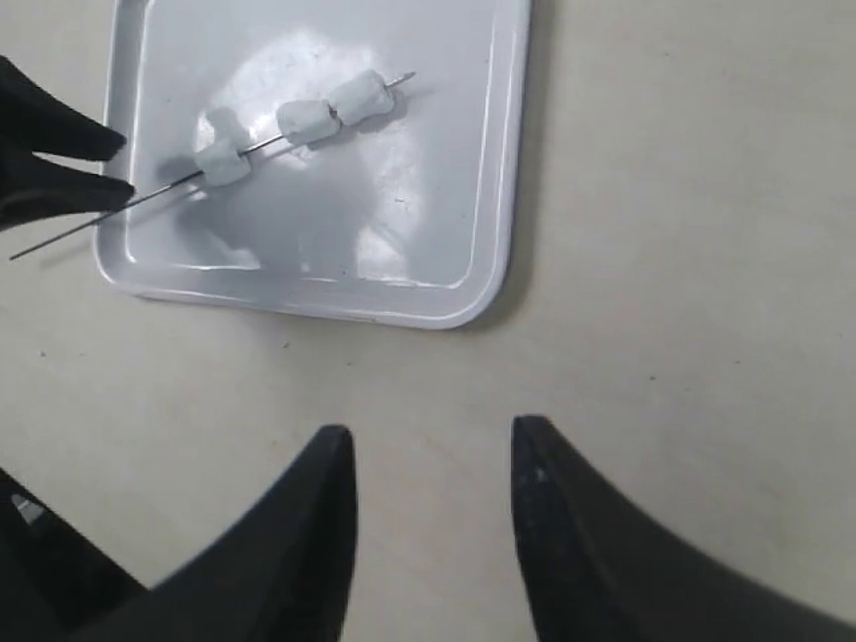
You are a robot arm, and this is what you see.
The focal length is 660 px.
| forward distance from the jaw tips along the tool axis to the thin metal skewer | 29.8 cm. |
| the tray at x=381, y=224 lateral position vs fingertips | Left: 2.0 cm. |
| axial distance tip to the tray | 20.8 cm. |
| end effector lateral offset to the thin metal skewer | Left: 20.1 cm. |
